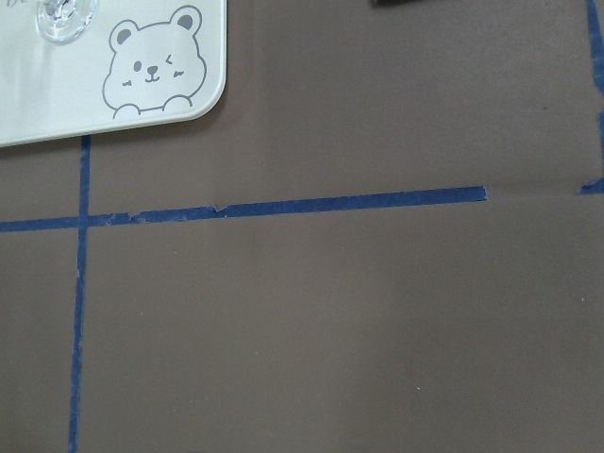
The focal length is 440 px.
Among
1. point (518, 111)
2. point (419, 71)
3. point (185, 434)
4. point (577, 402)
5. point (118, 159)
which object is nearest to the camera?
point (577, 402)

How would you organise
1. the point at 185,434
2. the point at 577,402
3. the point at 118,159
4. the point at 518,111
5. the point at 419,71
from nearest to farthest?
the point at 577,402 → the point at 518,111 → the point at 419,71 → the point at 185,434 → the point at 118,159

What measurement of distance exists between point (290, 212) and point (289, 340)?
9.2cm

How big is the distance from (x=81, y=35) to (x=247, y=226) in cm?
25.0

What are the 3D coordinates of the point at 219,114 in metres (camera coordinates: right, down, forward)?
(-0.067, -0.089, 0.350)

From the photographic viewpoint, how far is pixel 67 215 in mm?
386

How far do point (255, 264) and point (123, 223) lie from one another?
126mm

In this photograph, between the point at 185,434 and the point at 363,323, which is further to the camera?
the point at 185,434

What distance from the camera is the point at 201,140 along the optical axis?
1.157ft

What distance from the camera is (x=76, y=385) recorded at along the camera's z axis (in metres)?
0.364

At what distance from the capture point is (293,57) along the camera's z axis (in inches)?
13.24

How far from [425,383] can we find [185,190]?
0.750 ft

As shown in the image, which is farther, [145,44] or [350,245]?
[145,44]

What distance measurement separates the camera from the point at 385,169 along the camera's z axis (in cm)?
30.5

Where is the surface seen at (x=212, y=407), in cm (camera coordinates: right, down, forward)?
(-6.7, 13.6, 32.5)

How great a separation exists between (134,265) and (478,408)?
0.275 meters

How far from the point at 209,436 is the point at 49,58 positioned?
368 mm

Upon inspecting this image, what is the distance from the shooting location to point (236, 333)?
32.5 cm

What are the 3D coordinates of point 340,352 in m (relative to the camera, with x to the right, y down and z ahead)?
(0.026, 0.088, 0.301)

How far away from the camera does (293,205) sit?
0.323 meters

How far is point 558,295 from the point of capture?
0.265 metres

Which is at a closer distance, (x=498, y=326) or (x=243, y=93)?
(x=498, y=326)

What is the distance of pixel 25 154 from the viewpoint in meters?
0.410
